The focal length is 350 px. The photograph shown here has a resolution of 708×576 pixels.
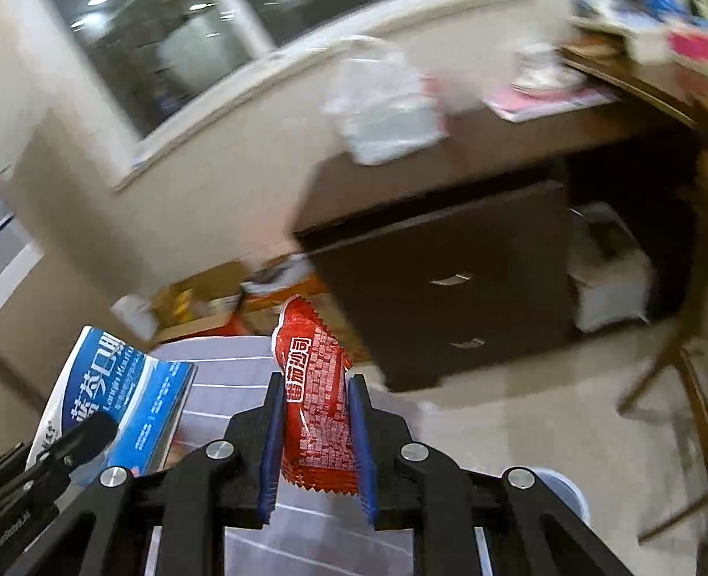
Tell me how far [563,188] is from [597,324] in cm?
50.5

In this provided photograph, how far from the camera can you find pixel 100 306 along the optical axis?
1.055 m

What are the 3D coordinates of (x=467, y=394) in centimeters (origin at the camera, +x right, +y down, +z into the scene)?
(34.7, 31.4, 99.3)

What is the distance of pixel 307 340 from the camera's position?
123 millimetres

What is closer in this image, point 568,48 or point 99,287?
point 568,48

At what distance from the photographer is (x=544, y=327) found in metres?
0.846

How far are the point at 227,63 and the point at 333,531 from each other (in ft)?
4.258

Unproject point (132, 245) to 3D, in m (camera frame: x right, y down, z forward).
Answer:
(-1.013, -0.205, 1.391)

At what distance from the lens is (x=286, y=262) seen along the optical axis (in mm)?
1146

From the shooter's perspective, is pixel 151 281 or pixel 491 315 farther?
pixel 151 281

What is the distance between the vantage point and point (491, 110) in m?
0.794

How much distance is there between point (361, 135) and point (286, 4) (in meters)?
0.542

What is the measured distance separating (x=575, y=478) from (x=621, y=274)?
52.5 centimetres

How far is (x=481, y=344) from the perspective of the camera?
92.2cm

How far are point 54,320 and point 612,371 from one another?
1749 mm

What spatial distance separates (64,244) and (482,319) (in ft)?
6.516

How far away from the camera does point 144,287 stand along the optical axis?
157.7 centimetres

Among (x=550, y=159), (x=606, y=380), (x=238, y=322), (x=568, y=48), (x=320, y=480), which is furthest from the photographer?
(x=238, y=322)

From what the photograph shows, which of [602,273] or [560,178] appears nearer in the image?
[560,178]

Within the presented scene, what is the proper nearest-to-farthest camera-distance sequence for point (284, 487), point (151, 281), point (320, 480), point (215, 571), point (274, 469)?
1. point (215, 571)
2. point (274, 469)
3. point (320, 480)
4. point (284, 487)
5. point (151, 281)

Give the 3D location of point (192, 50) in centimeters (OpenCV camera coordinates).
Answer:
(-55.1, -86.2, 95.1)

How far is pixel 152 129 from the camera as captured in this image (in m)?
1.165

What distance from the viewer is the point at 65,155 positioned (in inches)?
41.95
